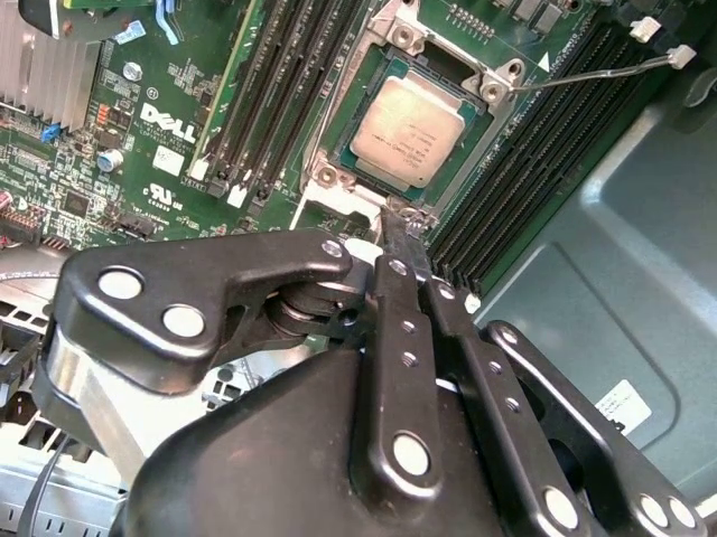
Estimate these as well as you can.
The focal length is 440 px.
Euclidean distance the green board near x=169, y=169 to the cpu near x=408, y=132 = 5 inches
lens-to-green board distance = 9 inches
